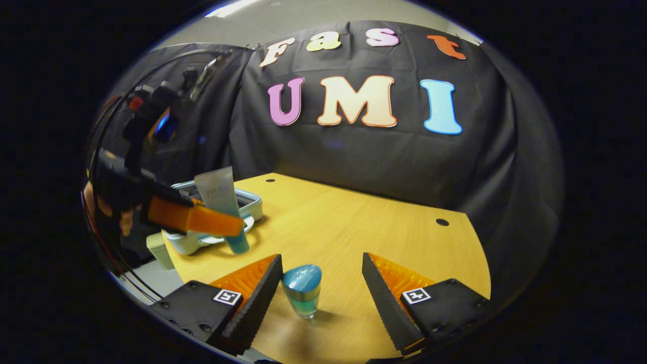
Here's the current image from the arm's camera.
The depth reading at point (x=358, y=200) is 677 mm.
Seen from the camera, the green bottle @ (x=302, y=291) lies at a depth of 112 mm.
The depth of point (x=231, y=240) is 141 mm.
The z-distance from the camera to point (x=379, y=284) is 92 mm.
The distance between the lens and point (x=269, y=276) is 104 mm.
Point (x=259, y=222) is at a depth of 470 mm.
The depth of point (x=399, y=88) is 570 mm.
